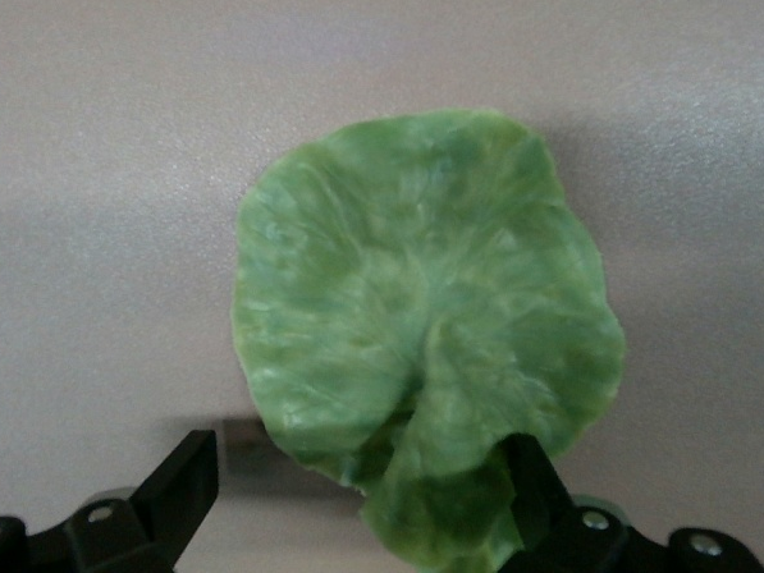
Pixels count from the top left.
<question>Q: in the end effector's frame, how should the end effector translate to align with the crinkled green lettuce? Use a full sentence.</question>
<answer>You point straight at the crinkled green lettuce after moving 1.8 centimetres to the right and 5.2 centimetres up.</answer>
